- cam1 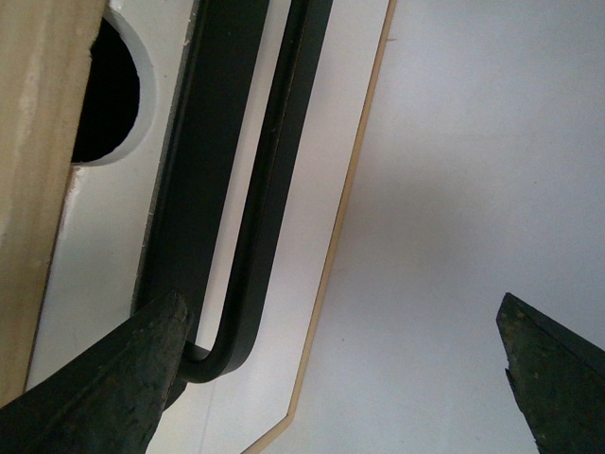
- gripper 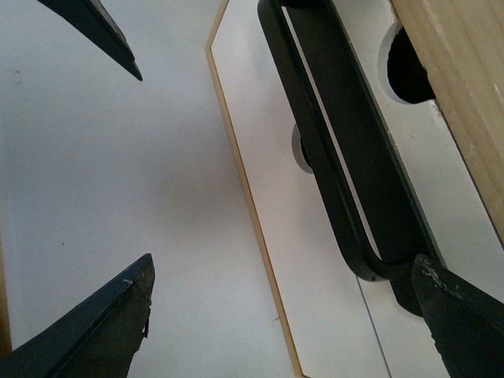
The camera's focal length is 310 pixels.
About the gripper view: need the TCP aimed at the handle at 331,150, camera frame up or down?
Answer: up
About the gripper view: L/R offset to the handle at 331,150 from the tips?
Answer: right: 2.8 centimetres
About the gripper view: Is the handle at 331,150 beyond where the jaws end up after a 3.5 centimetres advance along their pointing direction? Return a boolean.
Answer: true
